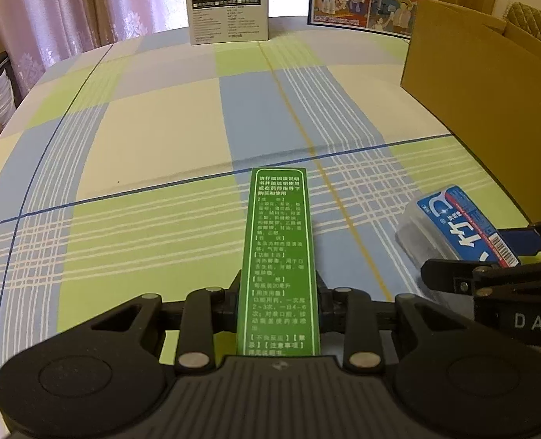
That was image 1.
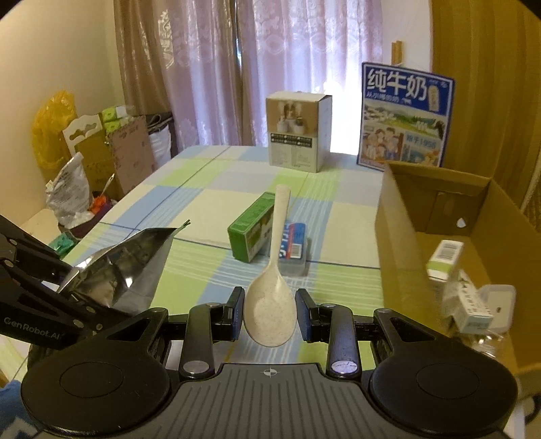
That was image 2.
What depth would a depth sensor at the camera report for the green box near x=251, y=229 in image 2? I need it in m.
Close to 0.367 meters.
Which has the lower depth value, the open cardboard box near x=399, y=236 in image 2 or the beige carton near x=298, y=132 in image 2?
The open cardboard box is closest.
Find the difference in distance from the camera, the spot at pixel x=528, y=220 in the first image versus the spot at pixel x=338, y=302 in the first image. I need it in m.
I'd say 0.090 meters.
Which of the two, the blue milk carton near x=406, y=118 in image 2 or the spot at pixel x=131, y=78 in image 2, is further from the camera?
I think the spot at pixel x=131, y=78 in image 2.
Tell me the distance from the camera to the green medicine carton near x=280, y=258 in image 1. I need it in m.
It's 0.121 meters away.
